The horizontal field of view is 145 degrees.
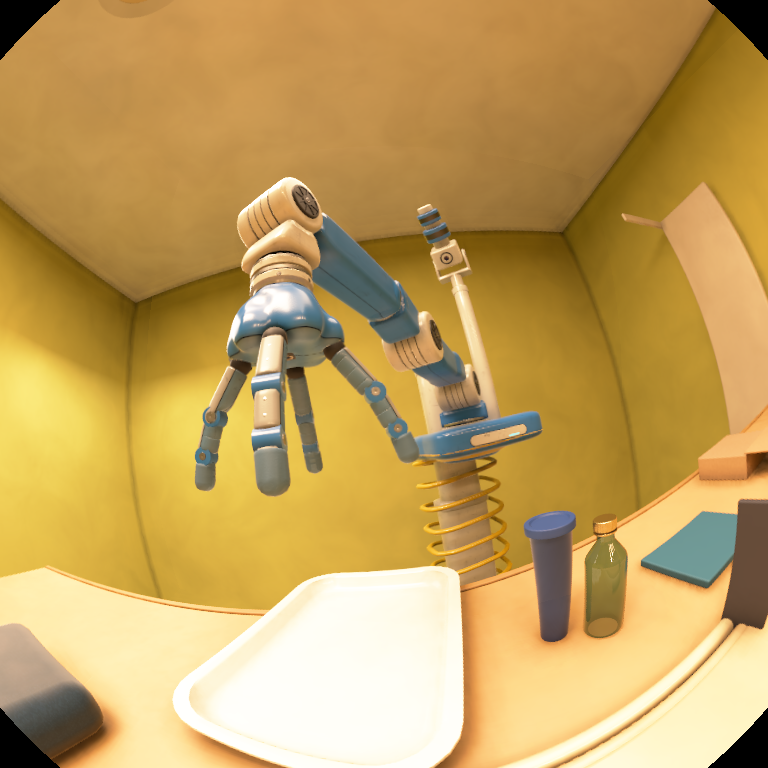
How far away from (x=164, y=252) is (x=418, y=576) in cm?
228.2

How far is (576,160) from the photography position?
51.61 inches

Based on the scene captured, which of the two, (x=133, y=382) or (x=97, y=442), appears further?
(x=133, y=382)

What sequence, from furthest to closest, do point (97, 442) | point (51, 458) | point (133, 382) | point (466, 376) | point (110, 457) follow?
point (133, 382) → point (110, 457) → point (97, 442) → point (51, 458) → point (466, 376)

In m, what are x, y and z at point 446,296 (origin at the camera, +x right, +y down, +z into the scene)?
(0.423, -0.592, 1.960)

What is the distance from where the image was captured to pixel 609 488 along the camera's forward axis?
1697 mm

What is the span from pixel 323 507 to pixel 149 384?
5.198ft

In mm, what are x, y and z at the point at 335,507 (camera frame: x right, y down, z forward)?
(-286, 729, 1671)

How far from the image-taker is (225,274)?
6.503 ft

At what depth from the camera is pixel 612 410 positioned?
181.7 cm

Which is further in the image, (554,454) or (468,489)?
(554,454)

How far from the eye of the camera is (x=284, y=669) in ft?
0.687

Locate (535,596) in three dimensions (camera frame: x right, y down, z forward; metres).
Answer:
(0.195, 0.274, 0.288)

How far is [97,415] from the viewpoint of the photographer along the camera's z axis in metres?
1.406

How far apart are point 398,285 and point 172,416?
2012 millimetres

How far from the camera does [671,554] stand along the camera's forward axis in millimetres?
212

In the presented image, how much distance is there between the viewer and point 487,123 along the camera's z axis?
3.644 feet

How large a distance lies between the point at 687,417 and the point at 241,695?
7.557ft

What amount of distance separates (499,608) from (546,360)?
6.305ft

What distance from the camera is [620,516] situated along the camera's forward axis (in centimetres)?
164.9

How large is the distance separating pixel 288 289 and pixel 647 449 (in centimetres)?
249.5

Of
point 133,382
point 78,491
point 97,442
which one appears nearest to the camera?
point 78,491

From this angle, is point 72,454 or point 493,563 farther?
point 72,454
